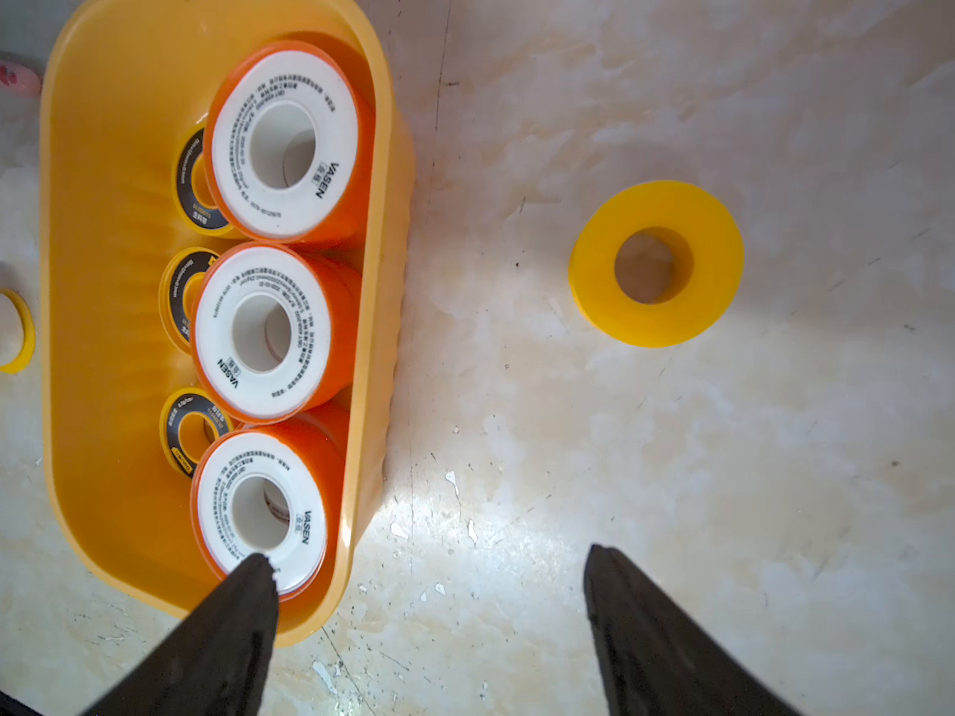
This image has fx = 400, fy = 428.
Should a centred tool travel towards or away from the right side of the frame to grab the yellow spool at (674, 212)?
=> towards
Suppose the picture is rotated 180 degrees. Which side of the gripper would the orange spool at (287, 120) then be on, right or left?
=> right
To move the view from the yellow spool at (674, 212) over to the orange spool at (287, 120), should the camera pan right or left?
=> left
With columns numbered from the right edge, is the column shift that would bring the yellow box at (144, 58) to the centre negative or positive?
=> negative
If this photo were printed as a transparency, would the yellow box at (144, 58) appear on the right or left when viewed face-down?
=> right
